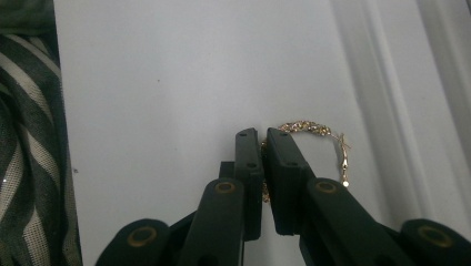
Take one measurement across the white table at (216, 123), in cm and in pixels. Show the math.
Physical span: about 18.5 cm
Opposite edges: (69, 133), (455, 107)
Apparent span = sqrt((455 - 69)^2 + (133 - 107)^2) = 387 px
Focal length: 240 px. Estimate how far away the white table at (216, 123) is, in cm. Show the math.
Depth = focal length * physical span / apparent span = 240 * 18.5 / 387 = 11.5 cm
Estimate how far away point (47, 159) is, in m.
0.14
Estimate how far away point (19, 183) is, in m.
0.14
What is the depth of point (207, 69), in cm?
11.8
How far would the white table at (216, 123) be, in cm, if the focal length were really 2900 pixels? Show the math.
Depth = focal length * physical span / apparent span = 2900 * 18.5 / 387 = 138.6 cm
